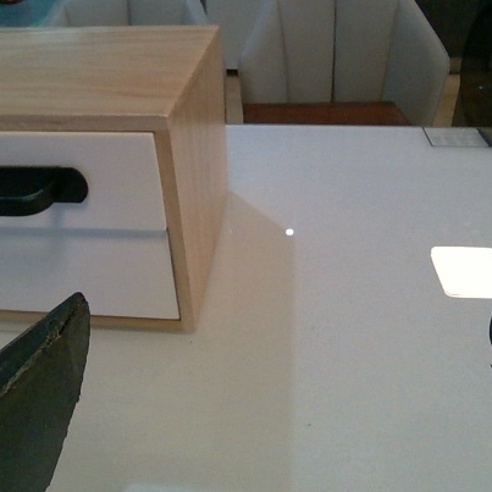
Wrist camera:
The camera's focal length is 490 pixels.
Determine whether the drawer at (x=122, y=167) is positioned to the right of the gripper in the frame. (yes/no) No
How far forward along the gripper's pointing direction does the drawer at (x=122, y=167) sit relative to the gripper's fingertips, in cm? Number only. 23.6
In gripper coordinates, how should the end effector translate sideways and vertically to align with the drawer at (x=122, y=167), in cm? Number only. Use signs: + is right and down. (-9.9, 8.0)
